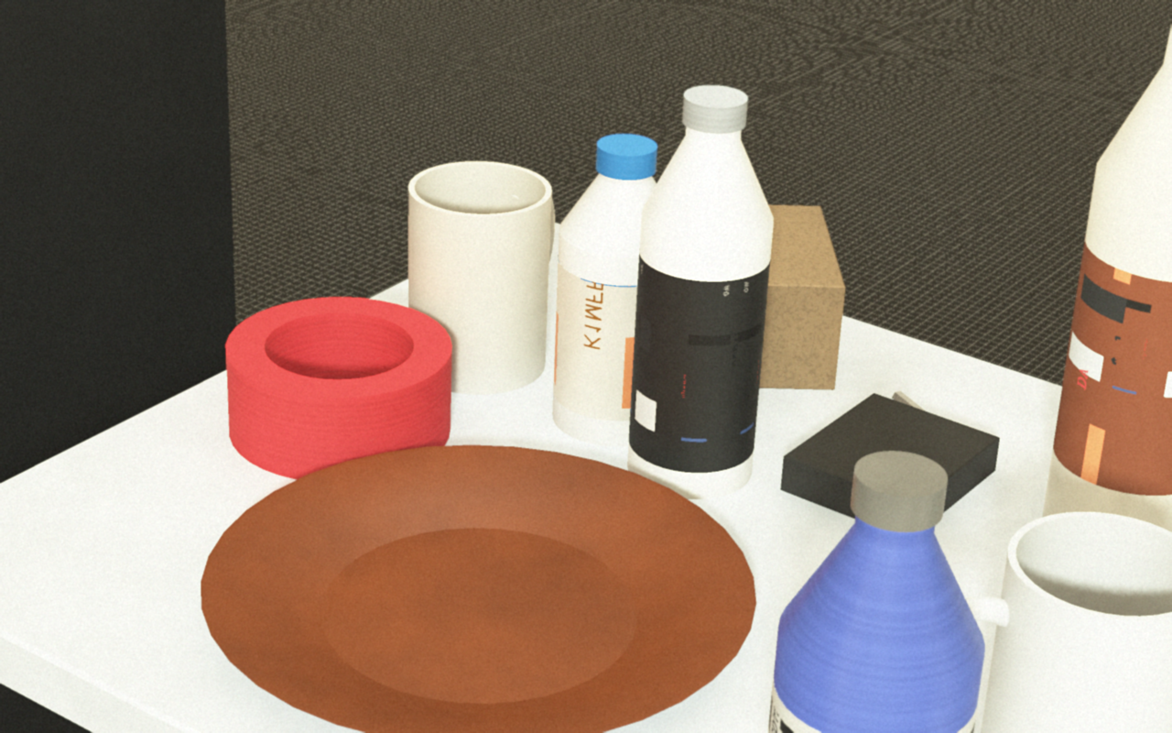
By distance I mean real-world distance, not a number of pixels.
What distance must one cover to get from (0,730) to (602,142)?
714mm

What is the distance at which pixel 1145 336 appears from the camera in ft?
3.311

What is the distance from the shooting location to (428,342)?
1.139 metres

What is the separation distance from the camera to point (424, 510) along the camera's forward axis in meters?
1.066

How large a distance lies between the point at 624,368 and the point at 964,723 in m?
0.423

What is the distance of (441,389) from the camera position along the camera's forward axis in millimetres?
1120

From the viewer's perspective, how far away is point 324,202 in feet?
10.053

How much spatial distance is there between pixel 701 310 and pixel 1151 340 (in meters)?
0.208

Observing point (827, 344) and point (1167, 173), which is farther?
point (827, 344)

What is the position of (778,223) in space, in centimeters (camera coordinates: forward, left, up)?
(125.8, -10.9, 8.1)

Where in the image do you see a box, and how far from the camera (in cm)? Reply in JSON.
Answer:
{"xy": [883, 430], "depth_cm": 113.1}

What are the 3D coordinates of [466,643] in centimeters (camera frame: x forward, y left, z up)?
(97.5, 5.2, -12.2)

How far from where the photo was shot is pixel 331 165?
125.47 inches

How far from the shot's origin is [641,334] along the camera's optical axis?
3.550 feet

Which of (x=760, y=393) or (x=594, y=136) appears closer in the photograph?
(x=760, y=393)

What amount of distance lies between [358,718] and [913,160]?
250.5cm

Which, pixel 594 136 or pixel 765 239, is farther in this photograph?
pixel 594 136

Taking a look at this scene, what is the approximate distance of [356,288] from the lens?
111.15 inches

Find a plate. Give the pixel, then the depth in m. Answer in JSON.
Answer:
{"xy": [478, 593], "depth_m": 1.012}
